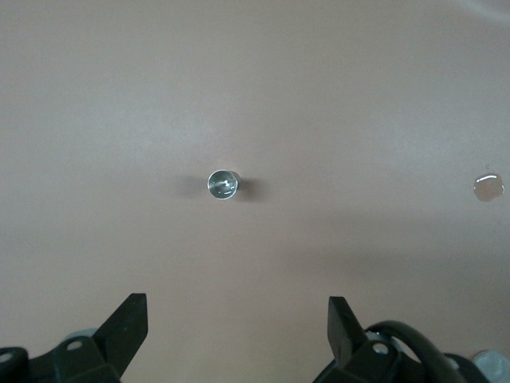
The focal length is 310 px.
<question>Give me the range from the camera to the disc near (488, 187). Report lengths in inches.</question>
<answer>About 23.9 inches.</answer>
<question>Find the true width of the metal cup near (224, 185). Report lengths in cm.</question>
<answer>About 5.6 centimeters.</answer>
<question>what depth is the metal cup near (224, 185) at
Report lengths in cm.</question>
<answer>About 56.1 centimeters.</answer>
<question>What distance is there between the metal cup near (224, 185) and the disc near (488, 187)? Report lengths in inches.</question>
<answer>About 20.5 inches.</answer>
